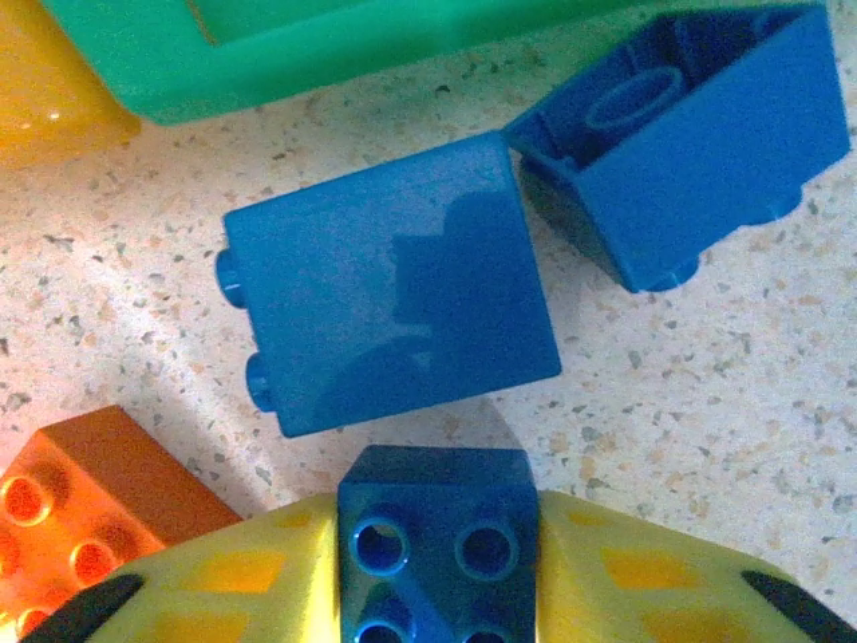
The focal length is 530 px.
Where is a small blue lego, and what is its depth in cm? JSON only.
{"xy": [435, 515], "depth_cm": 8.1}
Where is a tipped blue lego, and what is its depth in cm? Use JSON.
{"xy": [683, 149], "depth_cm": 5.9}
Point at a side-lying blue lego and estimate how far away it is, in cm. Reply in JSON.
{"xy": [390, 281], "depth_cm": 6.6}
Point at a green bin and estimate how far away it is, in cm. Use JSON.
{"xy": [336, 55], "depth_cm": 6.5}
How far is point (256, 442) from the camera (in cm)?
10.5
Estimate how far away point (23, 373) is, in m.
0.110
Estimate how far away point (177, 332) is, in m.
0.105
